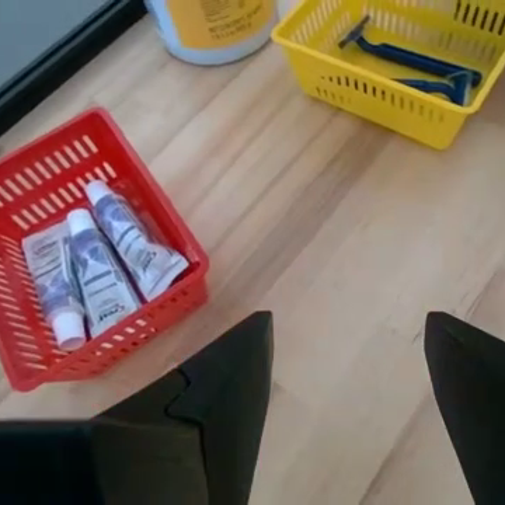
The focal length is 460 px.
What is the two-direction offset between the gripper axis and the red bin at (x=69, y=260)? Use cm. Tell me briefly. Move 16.8 cm to the left and 4.7 cm down.
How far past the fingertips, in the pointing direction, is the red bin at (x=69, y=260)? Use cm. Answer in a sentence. The fingertips would come level with the red bin at (x=69, y=260) after a forward move of 17.9 cm.
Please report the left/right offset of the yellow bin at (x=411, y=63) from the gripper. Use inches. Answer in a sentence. The left/right gap between the gripper fingers and the yellow bin at (x=411, y=63) measures 2.7 in to the right.
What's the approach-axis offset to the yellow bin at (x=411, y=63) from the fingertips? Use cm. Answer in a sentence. Ignoring sideways offset, the yellow bin at (x=411, y=63) is ahead of the fingertips along the tool axis by 29.3 cm.
